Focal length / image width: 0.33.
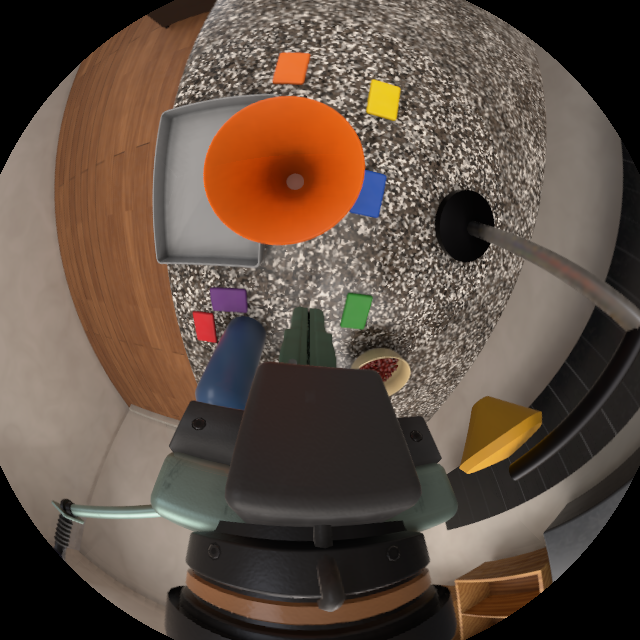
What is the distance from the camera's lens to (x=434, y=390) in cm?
45.0

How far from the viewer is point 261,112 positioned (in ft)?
0.299

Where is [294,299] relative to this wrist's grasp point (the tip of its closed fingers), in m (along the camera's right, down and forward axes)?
(-0.027, -0.028, 0.139)

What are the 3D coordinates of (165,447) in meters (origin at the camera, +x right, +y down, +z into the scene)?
(-2.055, 1.696, 1.922)

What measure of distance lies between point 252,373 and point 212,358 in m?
0.055

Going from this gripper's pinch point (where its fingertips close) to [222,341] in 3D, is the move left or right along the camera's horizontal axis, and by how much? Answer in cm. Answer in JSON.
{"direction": "left", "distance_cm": 12.4}

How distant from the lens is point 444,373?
1.369ft

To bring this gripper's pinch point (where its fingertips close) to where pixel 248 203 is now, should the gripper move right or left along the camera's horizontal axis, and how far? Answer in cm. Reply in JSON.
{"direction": "left", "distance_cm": 4.8}

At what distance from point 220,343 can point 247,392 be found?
0.273 feet

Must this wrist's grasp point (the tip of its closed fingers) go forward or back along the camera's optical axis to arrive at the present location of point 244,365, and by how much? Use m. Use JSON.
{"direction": "forward", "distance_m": 0.076}

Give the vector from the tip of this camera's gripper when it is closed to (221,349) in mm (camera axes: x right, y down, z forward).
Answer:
(-117, 40, 83)

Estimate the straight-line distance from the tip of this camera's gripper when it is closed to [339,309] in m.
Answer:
0.156

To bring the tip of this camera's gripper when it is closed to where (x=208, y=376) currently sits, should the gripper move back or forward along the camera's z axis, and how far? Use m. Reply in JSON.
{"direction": "forward", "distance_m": 0.043}

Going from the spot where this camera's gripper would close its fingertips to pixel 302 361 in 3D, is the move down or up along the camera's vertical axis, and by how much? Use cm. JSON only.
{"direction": "down", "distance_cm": 2.3}

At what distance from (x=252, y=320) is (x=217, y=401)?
0.150m

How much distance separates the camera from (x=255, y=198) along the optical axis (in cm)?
15.5

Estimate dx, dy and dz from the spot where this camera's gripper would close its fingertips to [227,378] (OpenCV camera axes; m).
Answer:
(-0.093, 0.067, 0.046)

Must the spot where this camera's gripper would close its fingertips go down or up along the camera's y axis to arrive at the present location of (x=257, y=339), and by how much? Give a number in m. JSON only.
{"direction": "down", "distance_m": 0.031}

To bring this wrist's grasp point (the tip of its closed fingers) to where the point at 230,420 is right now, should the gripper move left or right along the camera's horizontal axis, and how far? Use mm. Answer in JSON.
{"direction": "left", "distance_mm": 17}

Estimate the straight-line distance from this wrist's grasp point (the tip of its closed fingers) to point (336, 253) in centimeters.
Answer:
13.9
